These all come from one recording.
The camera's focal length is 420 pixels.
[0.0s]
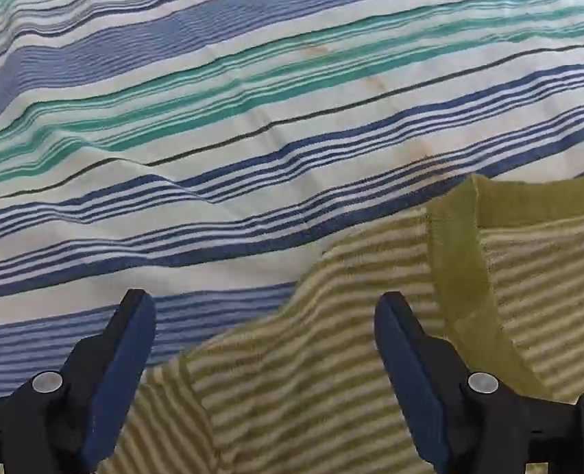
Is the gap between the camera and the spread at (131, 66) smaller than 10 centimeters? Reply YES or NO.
NO
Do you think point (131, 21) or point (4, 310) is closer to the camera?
point (4, 310)
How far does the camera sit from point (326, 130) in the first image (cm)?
19.2 centimeters
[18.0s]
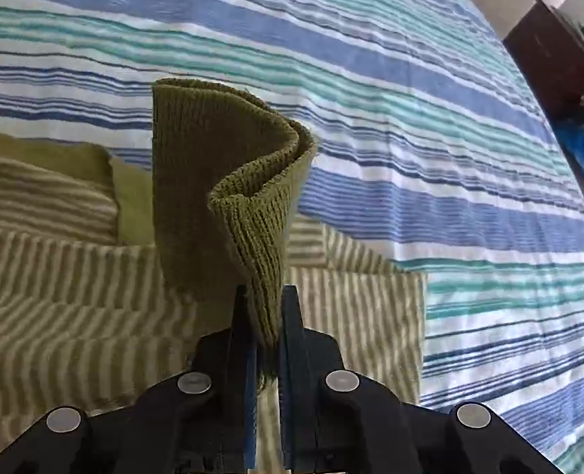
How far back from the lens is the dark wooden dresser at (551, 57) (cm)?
136.7 centimeters
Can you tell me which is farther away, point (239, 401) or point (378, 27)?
point (378, 27)
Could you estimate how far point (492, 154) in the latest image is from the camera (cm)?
46.5 centimeters
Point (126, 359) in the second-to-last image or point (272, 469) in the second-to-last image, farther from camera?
point (272, 469) in the second-to-last image
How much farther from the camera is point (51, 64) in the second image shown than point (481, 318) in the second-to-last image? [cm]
9.9 centimeters
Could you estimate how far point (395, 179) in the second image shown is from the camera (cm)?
34.8 centimeters
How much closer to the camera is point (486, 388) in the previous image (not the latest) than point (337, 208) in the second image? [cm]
22.6 centimeters
